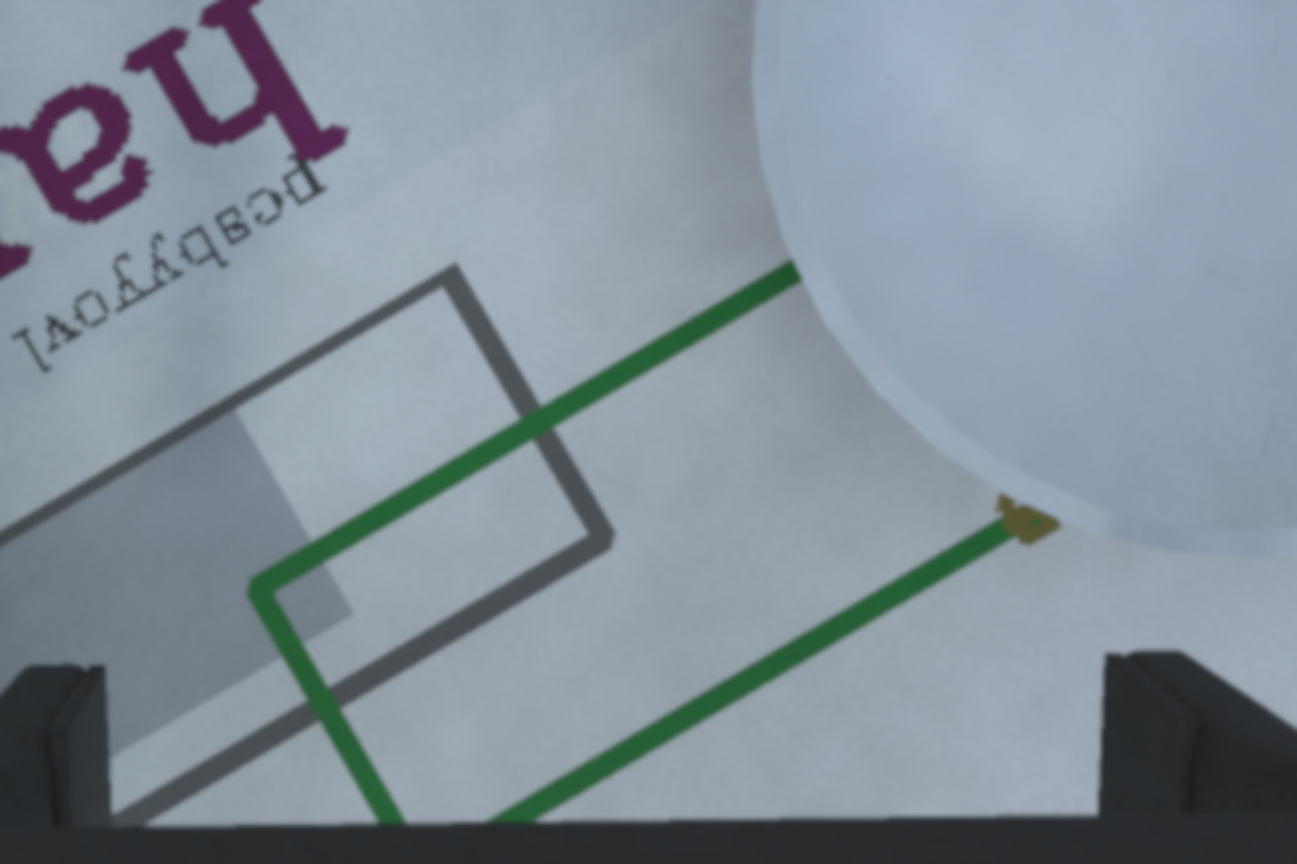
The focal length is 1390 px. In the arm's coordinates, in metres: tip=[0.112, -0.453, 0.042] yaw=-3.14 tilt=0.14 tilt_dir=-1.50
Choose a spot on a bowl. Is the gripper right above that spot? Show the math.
Bowl: pixel (1194, 73)
Going straight down, the gripper lands at: (580, 678)
Gap right in the image ≈ 0.080 m
Gap up in the image ≈ 0.078 m
Image right, in the arm's axes = (cos(yaw), sin(yaw)) = (cos(-3.14), sin(-3.14)) = (-1.000, -0.002)
Image up, in the arm's axes = (-sin(yaw), cos(yaw)) = (0.002, -1.000)
Move = gap right × image right + gap up × image up = 0.080 × (-1.000, -0.002) + 0.078 × (0.002, -1.000) = (-0.080, -0.078) m
Target = tip + move = (0.112, -0.453) + (-0.080, -0.078) = (0.032, -0.531) m
Distance to move = √((-0.080)² + (-0.078)²) = 0.112 m
Lined up (within 0.02 m)? 0.112 ≥ 0.02, so no
